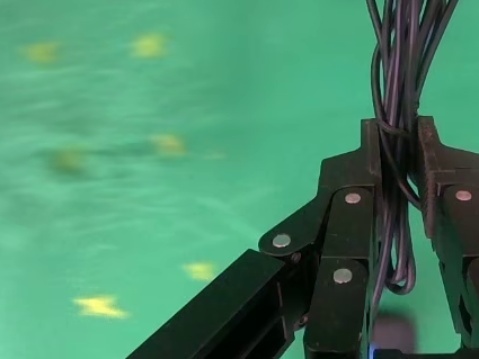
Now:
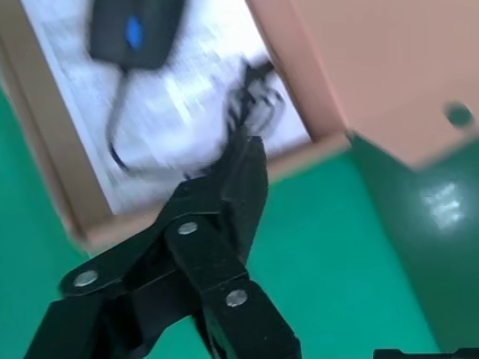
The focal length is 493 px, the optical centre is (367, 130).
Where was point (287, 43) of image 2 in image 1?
out of view
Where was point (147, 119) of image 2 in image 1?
out of view
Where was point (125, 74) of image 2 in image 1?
out of view
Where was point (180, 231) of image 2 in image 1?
on the gripper
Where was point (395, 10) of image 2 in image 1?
out of view
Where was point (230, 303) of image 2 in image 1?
on the gripper
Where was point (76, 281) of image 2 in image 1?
on the gripper
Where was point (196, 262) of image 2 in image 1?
on the gripper
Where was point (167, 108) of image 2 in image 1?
out of view
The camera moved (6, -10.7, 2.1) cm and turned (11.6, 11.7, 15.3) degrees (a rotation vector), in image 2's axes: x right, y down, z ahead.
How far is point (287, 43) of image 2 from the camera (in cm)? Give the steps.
Match in image 1: out of view, so can't triangulate
Depth by eye ≈ 37.4 cm
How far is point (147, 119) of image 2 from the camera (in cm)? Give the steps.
Match in image 1: out of view, so can't triangulate
Depth by eye ≈ 33.9 cm
